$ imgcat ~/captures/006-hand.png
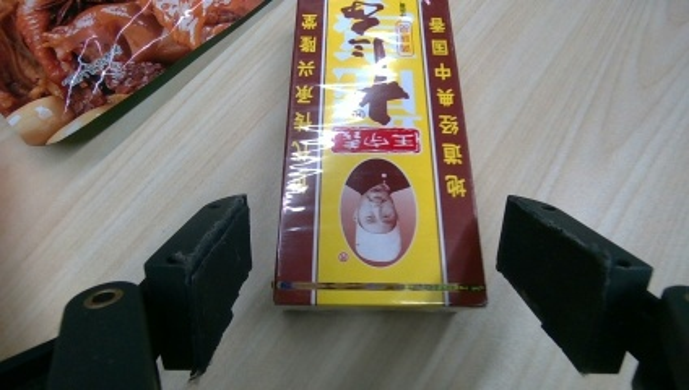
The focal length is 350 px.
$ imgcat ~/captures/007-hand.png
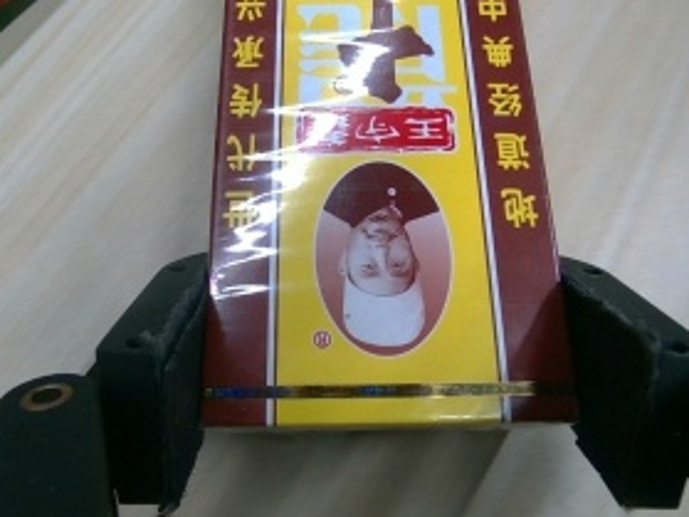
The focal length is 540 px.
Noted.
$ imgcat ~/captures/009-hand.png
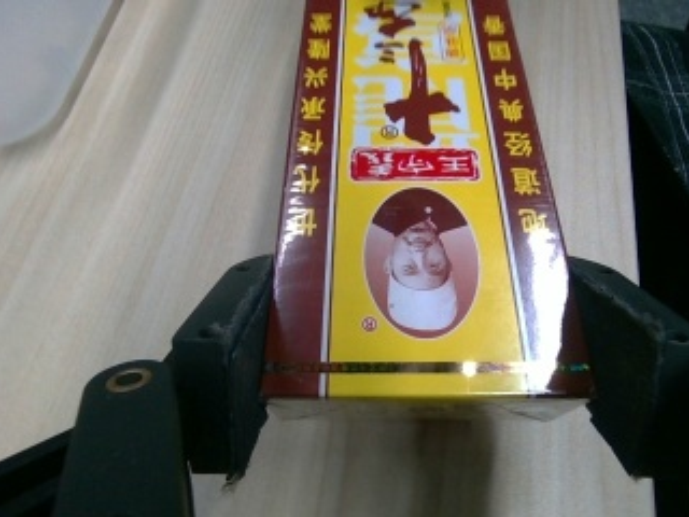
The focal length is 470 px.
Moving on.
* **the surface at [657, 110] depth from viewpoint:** 20 cm
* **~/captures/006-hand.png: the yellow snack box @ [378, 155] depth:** 12 cm
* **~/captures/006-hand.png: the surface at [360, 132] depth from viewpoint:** 12 cm
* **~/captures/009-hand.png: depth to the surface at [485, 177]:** 9 cm
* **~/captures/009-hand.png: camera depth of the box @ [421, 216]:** 9 cm
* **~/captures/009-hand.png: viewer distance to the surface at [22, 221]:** 15 cm
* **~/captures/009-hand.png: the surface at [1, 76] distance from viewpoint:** 18 cm
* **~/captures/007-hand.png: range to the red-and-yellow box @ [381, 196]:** 9 cm
